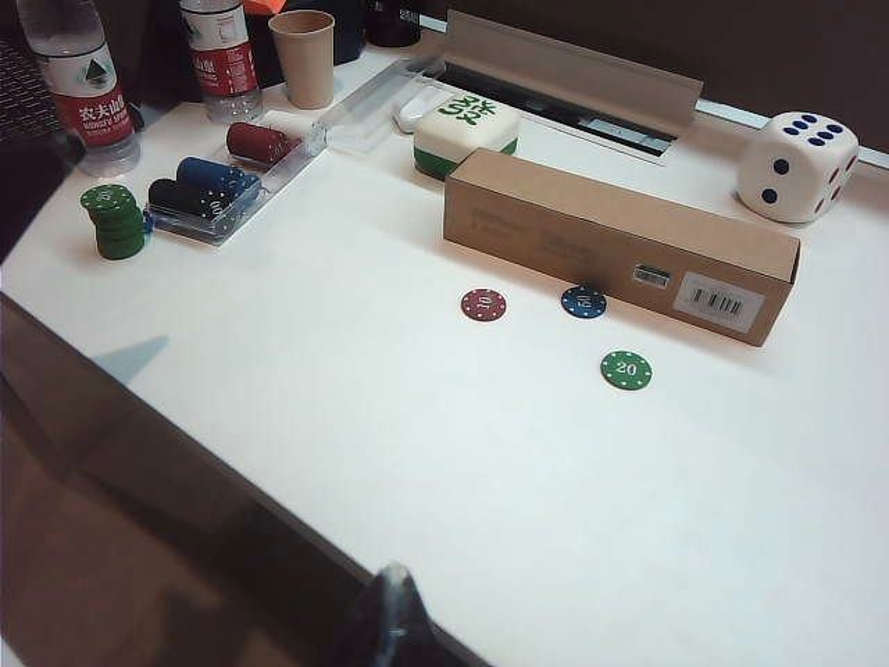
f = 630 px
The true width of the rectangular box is 9 centimeters.
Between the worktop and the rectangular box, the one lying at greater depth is the rectangular box.
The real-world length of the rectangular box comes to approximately 29 centimeters.
